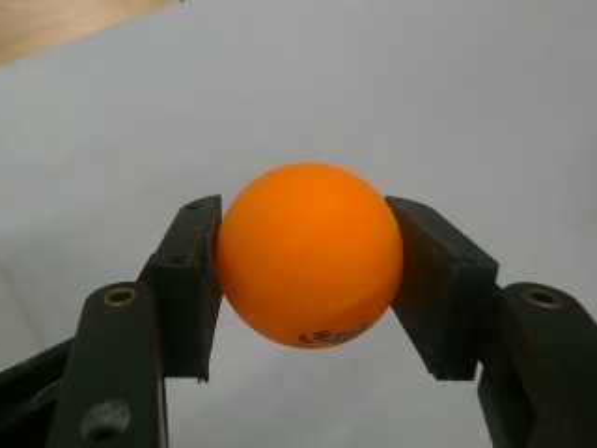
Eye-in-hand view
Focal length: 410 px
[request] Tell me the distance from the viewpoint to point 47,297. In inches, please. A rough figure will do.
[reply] 8 inches.
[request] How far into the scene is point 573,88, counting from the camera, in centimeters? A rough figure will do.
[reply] 34 centimeters.
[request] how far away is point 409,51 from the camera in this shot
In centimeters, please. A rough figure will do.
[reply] 33 centimeters.
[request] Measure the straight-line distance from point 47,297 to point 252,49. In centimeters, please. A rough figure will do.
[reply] 22 centimeters.
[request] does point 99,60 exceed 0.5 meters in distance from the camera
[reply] No.
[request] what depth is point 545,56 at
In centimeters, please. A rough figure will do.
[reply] 35 centimeters.
